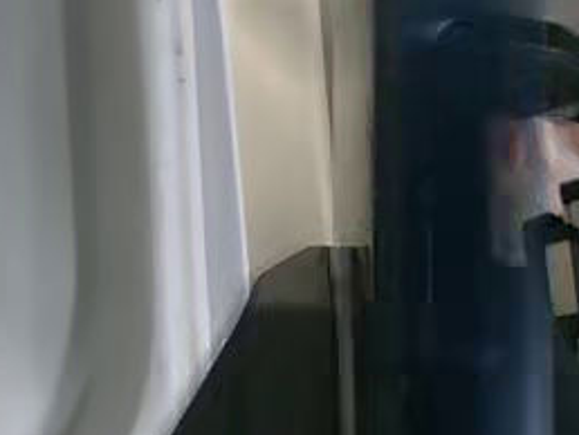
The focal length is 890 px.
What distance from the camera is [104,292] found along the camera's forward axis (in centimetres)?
15.2

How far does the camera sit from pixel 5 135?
0.439ft

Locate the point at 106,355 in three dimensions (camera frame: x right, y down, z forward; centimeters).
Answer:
(-3.0, 2.3, 14.8)

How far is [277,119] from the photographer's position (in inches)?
10.46

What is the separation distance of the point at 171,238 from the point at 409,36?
111mm

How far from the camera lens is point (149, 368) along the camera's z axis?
6.01 inches

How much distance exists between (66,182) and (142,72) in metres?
0.029

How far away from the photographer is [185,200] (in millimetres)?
173

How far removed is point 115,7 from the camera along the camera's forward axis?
0.530 ft

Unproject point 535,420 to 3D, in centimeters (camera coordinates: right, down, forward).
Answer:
(1.6, 1.3, 5.8)

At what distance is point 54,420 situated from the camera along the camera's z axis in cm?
13.6

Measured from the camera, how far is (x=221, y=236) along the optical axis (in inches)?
7.40

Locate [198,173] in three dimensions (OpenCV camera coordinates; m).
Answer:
(-0.018, -0.009, 0.180)

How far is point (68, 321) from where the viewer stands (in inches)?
5.65
